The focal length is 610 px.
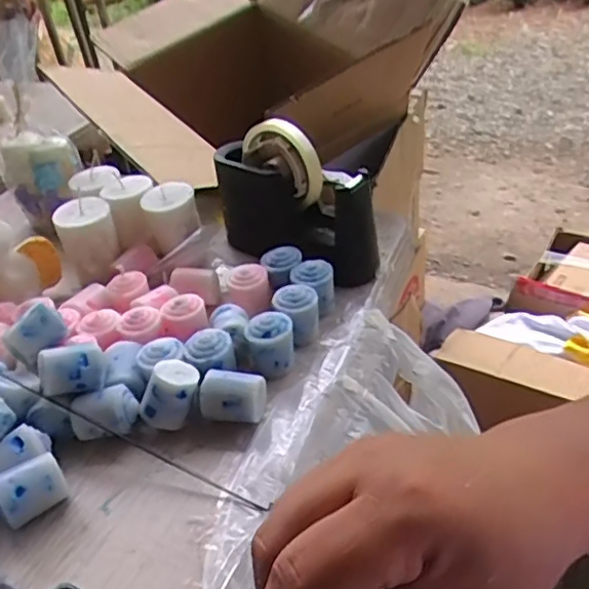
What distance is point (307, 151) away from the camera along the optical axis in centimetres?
56.9

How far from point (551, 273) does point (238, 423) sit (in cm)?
101.9

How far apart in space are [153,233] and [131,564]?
34.4 cm

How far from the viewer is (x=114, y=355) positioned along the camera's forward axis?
1.625 feet

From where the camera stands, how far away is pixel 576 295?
1173mm

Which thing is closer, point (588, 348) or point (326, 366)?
point (326, 366)

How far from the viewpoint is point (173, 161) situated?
72.2 centimetres

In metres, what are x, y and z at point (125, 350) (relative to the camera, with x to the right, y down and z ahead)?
(-0.138, 0.046, 0.503)

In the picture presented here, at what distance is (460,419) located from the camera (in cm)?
54.7

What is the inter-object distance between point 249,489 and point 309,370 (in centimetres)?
12.1

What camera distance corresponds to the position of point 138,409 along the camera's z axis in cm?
46.3

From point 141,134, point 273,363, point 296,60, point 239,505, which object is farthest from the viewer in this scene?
point 296,60

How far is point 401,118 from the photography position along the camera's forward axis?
0.853 m

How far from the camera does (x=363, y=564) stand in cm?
16.7

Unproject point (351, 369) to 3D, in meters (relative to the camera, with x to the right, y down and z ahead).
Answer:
(0.048, 0.063, 0.515)

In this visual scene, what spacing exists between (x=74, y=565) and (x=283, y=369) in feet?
0.669

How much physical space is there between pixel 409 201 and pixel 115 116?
1.505ft

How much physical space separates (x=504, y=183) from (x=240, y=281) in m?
2.019

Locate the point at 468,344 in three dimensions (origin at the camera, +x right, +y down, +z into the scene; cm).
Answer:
(28.1, 8.0, 99.1)

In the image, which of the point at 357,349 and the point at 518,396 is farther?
the point at 518,396

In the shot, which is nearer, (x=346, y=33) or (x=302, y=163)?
(x=302, y=163)

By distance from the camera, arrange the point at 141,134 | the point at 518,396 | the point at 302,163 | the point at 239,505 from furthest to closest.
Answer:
the point at 518,396
the point at 141,134
the point at 302,163
the point at 239,505

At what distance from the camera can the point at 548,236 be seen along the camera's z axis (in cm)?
201.6
